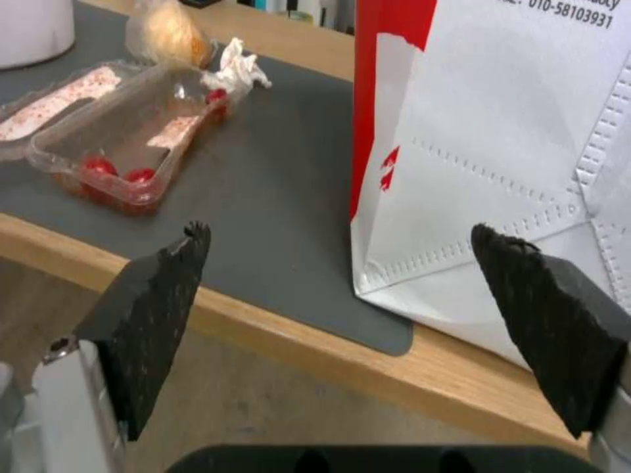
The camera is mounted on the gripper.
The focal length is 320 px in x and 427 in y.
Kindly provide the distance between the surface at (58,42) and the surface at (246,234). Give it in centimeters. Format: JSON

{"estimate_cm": 35.0}

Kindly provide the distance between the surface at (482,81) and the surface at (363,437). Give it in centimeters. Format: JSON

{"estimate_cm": 94.0}

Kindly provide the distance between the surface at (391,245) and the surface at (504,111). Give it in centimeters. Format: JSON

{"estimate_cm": 8.9}

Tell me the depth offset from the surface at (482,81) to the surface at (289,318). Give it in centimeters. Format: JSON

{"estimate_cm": 6.0}

